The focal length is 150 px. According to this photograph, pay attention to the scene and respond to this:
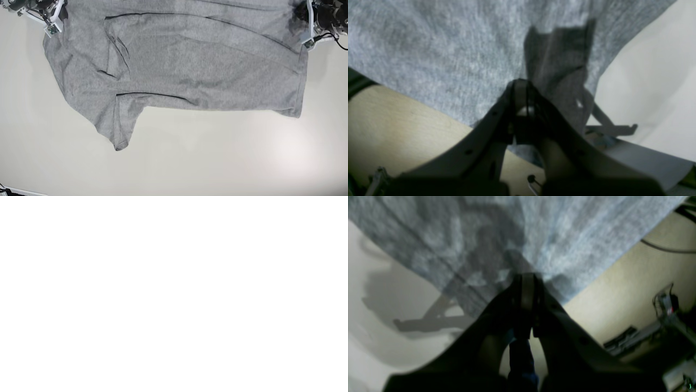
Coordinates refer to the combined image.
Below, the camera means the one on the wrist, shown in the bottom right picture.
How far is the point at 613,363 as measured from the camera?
0.056 metres

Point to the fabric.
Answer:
(565, 236)

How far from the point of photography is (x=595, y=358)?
56 millimetres

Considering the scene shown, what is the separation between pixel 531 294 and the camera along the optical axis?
98 millimetres

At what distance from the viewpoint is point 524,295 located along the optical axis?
9.8cm

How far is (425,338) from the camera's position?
0.132m

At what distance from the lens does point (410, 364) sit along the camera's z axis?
0.145 m

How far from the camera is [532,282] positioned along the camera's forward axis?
102 millimetres

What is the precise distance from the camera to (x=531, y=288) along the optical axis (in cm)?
10.0
